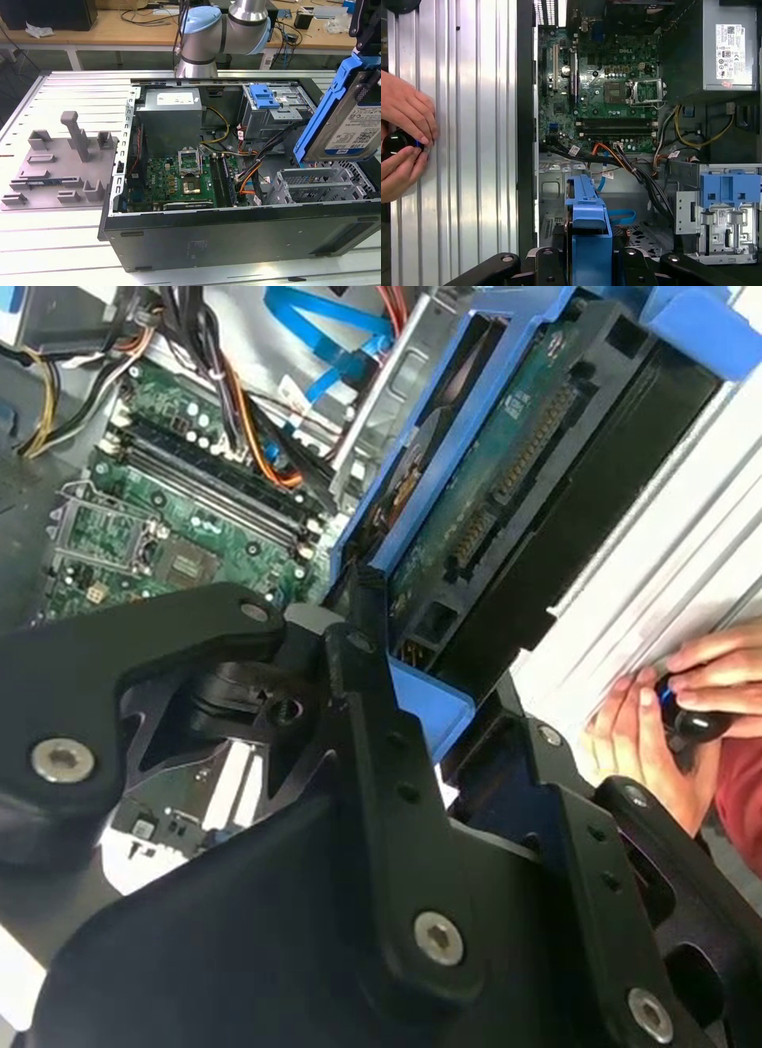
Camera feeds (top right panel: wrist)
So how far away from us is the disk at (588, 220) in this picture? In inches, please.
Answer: 4.8 inches
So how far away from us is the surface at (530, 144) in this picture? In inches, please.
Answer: 12.2 inches
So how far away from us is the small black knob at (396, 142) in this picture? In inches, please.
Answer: 16.7 inches
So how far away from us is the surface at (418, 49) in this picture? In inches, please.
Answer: 18.8 inches
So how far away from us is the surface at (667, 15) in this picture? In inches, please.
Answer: 14.2 inches
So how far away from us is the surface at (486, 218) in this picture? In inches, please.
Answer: 19.1 inches
